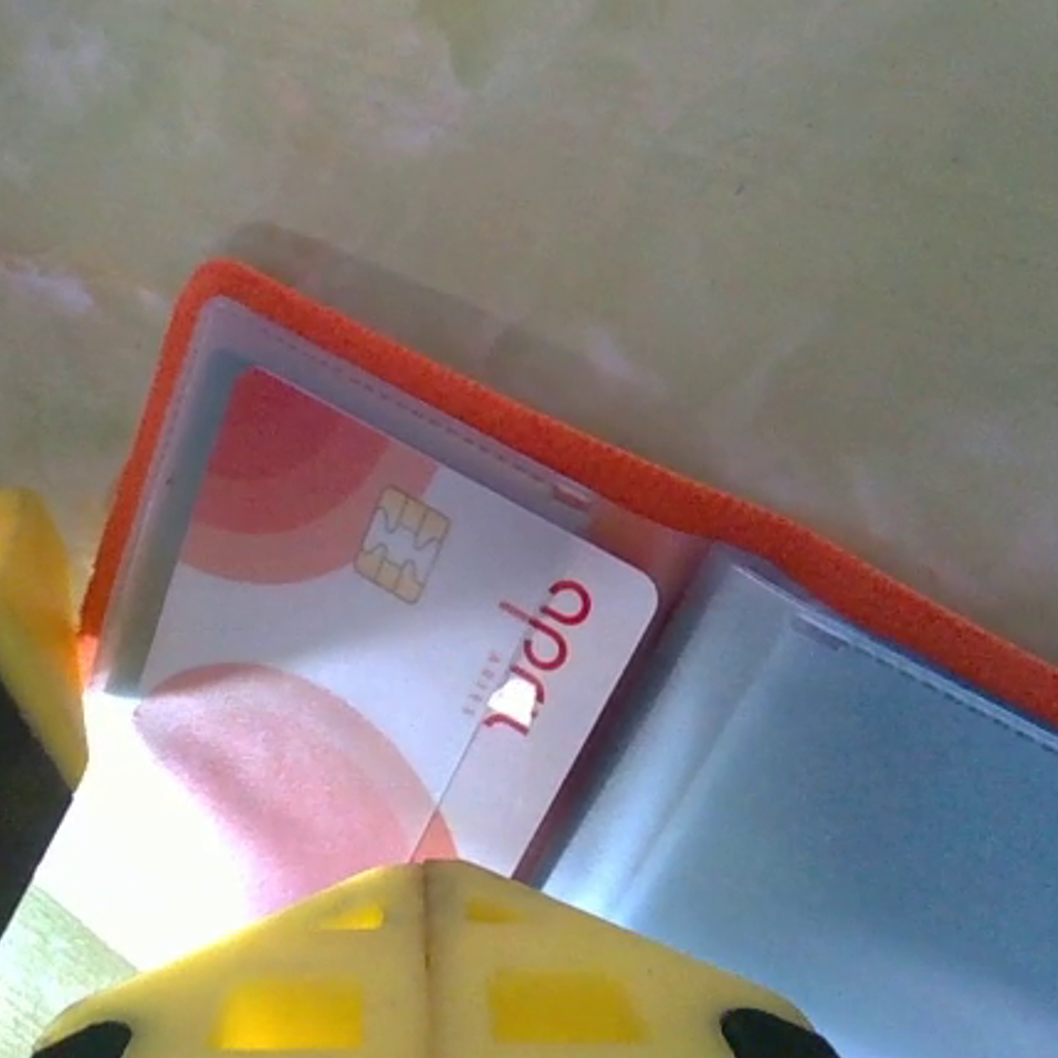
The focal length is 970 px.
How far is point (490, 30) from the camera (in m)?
0.11
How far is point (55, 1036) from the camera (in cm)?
6.3
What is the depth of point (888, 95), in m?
0.09
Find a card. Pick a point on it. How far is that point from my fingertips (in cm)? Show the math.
Where the fingertips would meet: pixel (425, 912), depth ~ 9.3 cm
Card: pixel (381, 631), depth ~ 12.1 cm
Forward = object depth - fingertip depth = 12.1 - 9.3 = 2.8 cm
Right of the fingertips ~ -0.5 cm
Down from the fingertips ~ -2.4 cm
Total distance = sqrt(forward**2 + right**2 + down**2) = sqrt(2.8**2 + (-0.5)**2 + (-2.4)**2) = 3.7 cm
